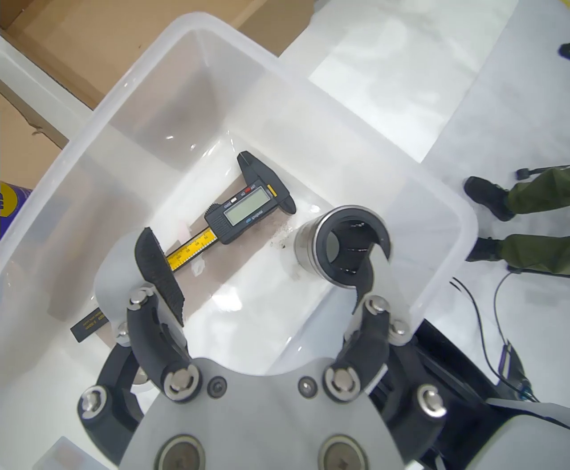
* **more remote of the spot at (49, 249) and the spot at (108, 382):** The spot at (49, 249).
* **depth to the spot at (336, 300):** 19 cm.
* **shallower of the spot at (496, 160) and the spot at (284, 380):** The spot at (284, 380).
* **the spot at (48, 322) or the spot at (373, 273) farther away:** The spot at (48, 322).
* **the spot at (108, 382)–the spot at (284, 380) distance:** 6 cm.
